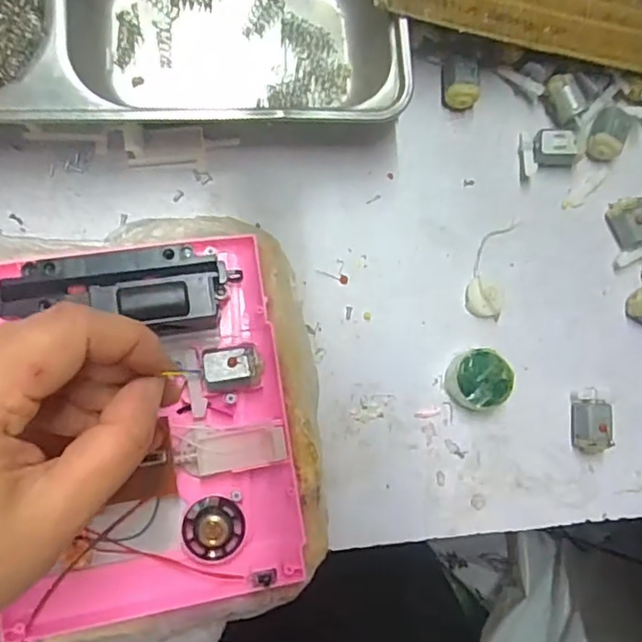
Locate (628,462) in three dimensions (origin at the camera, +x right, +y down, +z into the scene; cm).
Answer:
(18.1, 8.3, 34.8)

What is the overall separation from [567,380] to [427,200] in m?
0.13

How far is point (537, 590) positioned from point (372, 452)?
65.2cm

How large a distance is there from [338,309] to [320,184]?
0.235 ft

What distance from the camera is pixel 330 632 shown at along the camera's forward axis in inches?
15.23

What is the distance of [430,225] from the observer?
343 millimetres

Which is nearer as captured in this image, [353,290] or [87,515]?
[87,515]

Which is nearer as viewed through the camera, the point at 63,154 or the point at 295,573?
the point at 295,573

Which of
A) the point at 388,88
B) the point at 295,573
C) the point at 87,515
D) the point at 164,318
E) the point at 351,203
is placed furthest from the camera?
the point at 351,203

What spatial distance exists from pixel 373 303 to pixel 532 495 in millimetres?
141

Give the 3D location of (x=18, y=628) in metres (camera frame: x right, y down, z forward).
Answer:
(-0.128, 0.130, 0.252)

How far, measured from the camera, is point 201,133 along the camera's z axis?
1.053ft

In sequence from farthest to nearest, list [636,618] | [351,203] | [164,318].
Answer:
[636,618] > [351,203] > [164,318]

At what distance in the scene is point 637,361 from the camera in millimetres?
356

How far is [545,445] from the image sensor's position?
1.120ft

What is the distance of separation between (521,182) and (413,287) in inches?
3.73

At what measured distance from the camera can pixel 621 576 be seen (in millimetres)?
781

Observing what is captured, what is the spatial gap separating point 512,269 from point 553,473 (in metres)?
0.12

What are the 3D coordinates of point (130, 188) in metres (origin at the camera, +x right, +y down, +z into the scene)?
(-0.102, -0.071, 0.318)

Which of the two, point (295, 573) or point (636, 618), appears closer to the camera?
point (295, 573)

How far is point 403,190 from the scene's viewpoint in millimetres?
341

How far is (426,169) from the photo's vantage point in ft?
1.13

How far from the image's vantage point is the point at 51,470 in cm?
18.6
